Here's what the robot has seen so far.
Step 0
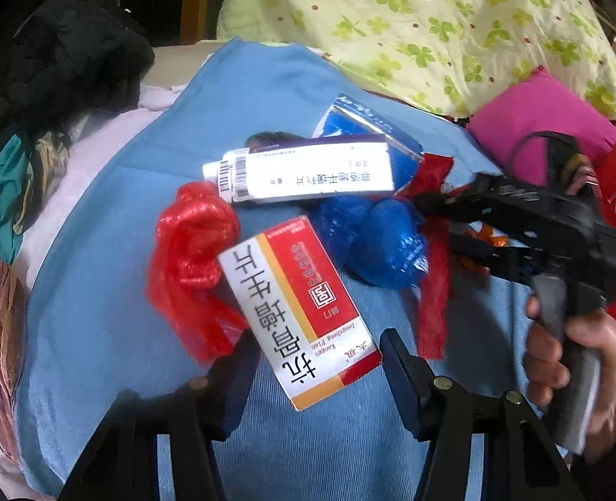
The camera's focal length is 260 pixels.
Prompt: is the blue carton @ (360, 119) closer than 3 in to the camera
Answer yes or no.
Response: No.

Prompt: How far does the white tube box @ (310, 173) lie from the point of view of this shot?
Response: 6.9 in.

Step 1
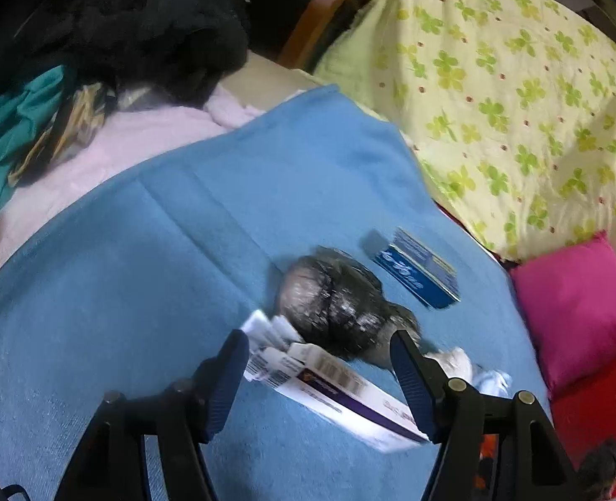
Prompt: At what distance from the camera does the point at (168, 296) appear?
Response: 5.8 in.

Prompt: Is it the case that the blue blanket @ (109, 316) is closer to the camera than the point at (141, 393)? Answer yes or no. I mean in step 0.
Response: No.

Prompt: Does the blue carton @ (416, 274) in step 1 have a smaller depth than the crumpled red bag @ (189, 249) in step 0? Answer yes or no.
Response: No.

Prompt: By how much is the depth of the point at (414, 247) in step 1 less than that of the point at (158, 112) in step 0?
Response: 4.2 in.

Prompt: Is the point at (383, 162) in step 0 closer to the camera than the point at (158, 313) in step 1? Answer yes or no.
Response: No.

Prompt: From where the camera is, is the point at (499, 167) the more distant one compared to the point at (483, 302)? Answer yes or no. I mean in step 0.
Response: Yes.

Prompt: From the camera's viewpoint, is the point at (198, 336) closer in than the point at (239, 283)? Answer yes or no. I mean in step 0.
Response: No.

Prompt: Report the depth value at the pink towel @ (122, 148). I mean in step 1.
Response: 8.8 in.

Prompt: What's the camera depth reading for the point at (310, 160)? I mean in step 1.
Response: 14.1 in.

